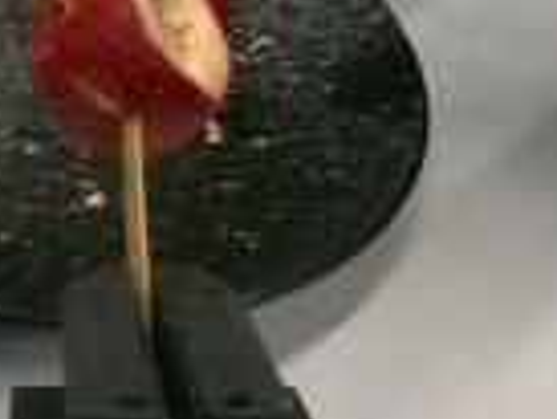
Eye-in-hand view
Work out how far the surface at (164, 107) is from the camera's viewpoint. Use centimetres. ~11.0cm
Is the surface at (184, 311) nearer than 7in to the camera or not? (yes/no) Yes
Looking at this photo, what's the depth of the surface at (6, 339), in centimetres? ~18.1cm
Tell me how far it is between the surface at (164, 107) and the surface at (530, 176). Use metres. ~0.192m
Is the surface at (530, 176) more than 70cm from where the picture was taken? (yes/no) No
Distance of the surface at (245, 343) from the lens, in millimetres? ~90mm
